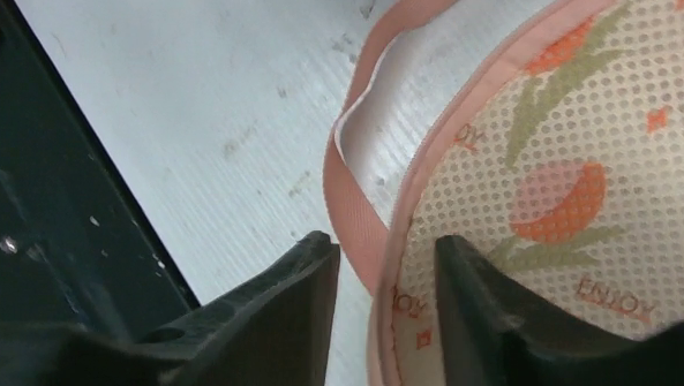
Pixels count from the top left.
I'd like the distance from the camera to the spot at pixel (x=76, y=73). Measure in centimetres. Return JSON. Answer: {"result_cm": 26.2}
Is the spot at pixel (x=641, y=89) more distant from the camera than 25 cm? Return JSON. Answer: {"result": false}
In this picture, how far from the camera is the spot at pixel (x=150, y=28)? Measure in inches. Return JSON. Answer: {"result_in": 9.4}
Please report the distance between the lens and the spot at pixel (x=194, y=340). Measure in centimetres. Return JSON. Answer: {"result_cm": 7.4}
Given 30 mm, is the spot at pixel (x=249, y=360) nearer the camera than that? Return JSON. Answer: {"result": false}
